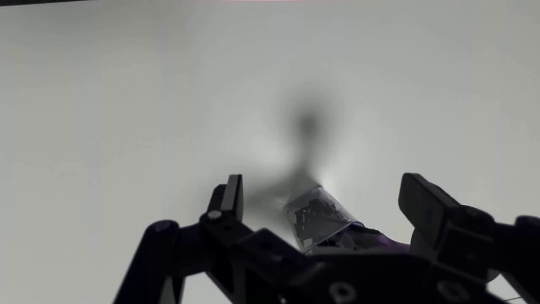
Please tell me the depth of point <353, 61> as seen from the camera. 20.6 inches
Based on this photo, what's the distance between point <353, 61> and point <237, 61>? 8.3 inches
How far are point <162, 208> and point <47, 261> from each other? 9.0 inches
Let me know whether point <162, 208> is farther from the camera than 10 inches. True or false? True
Camera-to-point <388, 139> range? 22.5 inches
Tell me the distance from the camera to point <237, 61>. 19.5 inches
Estimate how far from the lens point <296, 194> is. 22.4 inches
If I'm looking through this camera, how far away is point <209, 74>? 19.4 inches
